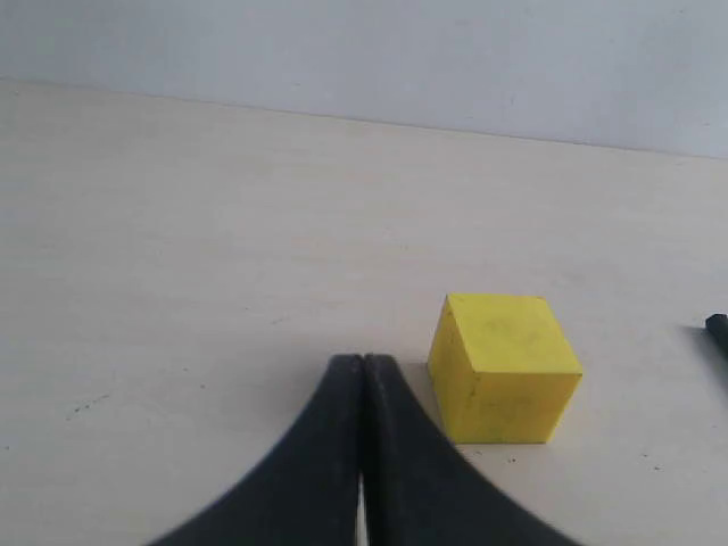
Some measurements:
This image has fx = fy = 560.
In this picture, how far from the camera is point (611, 59)?
Its depth is about 61 cm.

Is the yellow cube near (504, 369) less than 40 cm out from the lens? Reply YES or NO.
YES.

nearer the camera? point (628, 511) or point (498, 165)
Point (628, 511) is nearer the lens.

What is the distance between the camera and point (370, 146)?
60 cm or so.

Distance to point (389, 96) exceeds distance to point (675, 507) by how much?
I'd say 34 cm.

How far into the scene is point (587, 213), counting from the camera?
I'd say 53 cm.

how far away is point (389, 96) from point (675, 507)
I'd say 47 cm.

